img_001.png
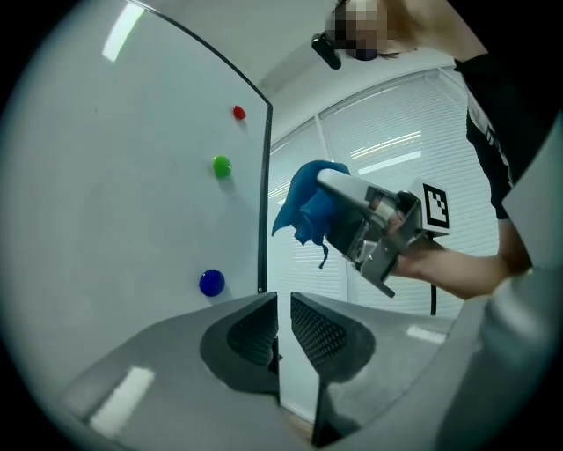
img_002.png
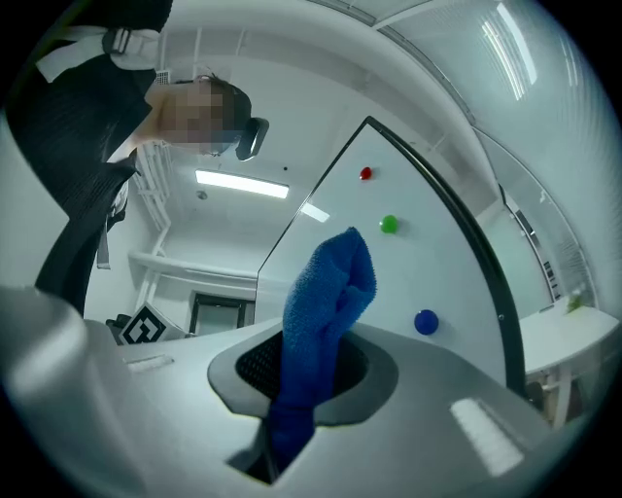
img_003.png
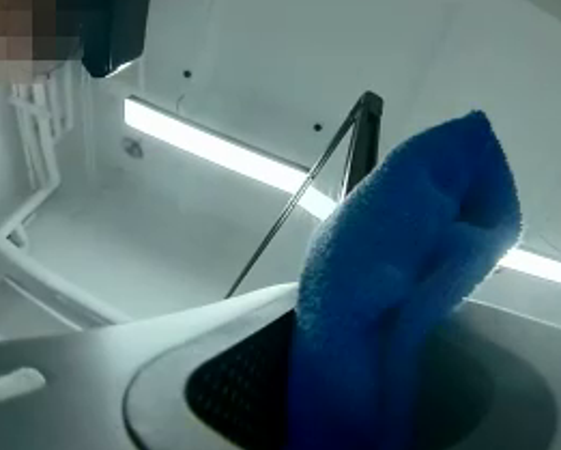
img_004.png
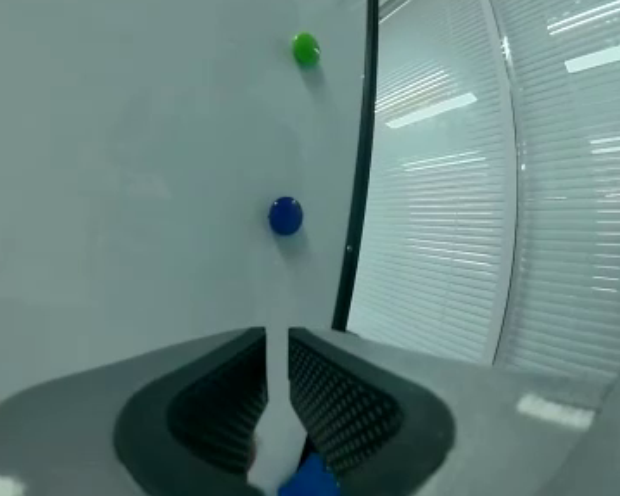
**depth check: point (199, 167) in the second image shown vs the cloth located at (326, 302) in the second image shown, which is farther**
point (199, 167) in the second image shown

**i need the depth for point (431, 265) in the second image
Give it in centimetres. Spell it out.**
thirteen centimetres

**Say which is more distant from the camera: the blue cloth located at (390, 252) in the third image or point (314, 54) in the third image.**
point (314, 54) in the third image

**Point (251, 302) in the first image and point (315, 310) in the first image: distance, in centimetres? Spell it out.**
four centimetres

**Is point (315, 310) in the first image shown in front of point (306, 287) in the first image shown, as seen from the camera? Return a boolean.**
true

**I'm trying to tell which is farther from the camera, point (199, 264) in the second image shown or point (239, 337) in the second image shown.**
point (199, 264) in the second image shown

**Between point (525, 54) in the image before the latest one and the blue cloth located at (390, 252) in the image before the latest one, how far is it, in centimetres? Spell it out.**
one hundred eighty-five centimetres

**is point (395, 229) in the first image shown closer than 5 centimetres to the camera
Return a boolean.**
false

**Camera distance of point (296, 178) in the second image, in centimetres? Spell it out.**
one hundred ninety-five centimetres

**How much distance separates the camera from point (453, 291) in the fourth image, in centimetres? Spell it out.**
seventy-two centimetres

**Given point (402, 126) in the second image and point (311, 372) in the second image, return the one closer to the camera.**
point (311, 372) in the second image

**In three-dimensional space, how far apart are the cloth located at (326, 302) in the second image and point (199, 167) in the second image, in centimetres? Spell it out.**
two hundred twenty-nine centimetres

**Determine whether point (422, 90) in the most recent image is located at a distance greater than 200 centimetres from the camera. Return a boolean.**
false

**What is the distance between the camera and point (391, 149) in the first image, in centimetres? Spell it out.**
fifty-one centimetres

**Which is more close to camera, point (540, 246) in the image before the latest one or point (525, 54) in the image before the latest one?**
point (525, 54) in the image before the latest one

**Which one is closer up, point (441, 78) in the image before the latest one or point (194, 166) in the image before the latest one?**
point (441, 78) in the image before the latest one

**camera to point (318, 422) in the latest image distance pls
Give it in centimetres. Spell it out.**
ten centimetres

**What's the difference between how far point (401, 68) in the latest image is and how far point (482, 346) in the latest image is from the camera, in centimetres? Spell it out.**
twenty-one centimetres

